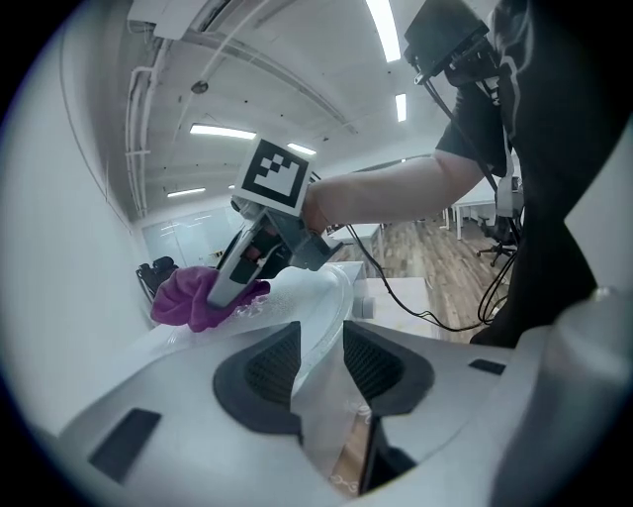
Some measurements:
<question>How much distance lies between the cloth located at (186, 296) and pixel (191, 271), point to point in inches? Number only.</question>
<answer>1.1</answer>
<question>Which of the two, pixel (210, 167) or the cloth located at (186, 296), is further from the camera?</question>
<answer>pixel (210, 167)</answer>
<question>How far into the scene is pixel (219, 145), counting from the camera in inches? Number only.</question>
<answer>122.3</answer>
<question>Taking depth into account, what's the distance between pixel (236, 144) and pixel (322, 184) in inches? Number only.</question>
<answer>196.2</answer>
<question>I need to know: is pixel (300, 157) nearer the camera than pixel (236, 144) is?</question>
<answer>Yes.</answer>
